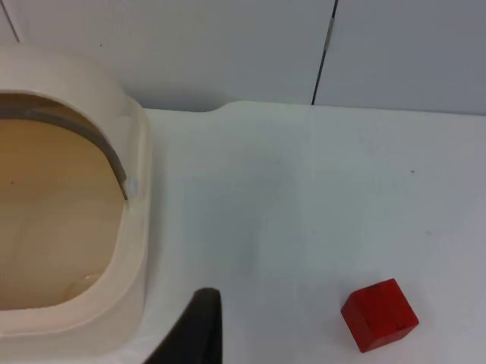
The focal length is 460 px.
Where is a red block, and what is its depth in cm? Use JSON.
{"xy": [379, 315], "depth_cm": 44.9}
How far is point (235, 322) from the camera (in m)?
0.49
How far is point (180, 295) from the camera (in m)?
0.51
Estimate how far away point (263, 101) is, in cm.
68.8
